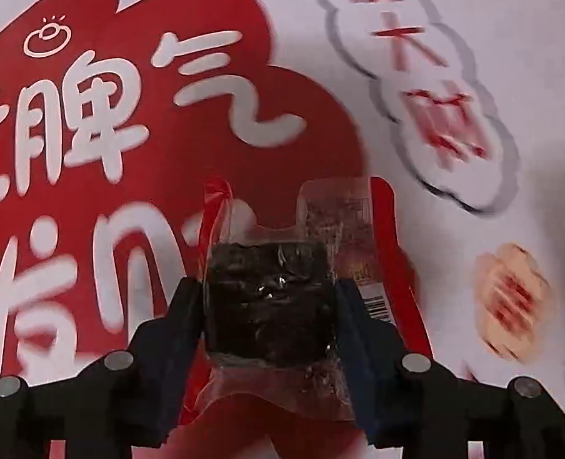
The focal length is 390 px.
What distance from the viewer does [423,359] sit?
0.259 ft

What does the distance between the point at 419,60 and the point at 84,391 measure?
21.6 cm

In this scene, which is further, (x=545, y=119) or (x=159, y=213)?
(x=545, y=119)

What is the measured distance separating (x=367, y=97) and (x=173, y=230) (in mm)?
113

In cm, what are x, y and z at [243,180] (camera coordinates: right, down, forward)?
(-1.7, -2.1, 16.2)

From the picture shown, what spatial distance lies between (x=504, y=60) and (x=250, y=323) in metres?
0.229

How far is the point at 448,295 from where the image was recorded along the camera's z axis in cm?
15.9

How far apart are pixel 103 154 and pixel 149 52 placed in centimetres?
6.1

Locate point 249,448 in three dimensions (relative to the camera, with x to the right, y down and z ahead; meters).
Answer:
(-0.012, 0.086, 0.133)

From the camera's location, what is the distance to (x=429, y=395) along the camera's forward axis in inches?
2.73

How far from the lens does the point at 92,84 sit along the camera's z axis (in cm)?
16.7

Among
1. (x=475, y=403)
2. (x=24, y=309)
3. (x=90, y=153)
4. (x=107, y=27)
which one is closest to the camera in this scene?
(x=475, y=403)

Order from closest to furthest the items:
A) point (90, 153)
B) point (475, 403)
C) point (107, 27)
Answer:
point (475, 403)
point (90, 153)
point (107, 27)

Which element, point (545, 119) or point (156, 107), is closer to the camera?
point (156, 107)

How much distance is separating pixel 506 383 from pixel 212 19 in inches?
9.47

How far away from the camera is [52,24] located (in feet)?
0.574

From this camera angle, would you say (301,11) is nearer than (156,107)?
No

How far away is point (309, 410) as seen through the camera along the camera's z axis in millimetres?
140

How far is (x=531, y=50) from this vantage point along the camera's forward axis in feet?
0.701

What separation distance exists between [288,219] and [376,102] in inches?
3.03

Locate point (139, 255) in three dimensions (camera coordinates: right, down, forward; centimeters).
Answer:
(-5.8, 1.1, 14.8)

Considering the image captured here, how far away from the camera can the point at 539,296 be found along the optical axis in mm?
163

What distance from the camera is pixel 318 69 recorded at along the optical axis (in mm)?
183
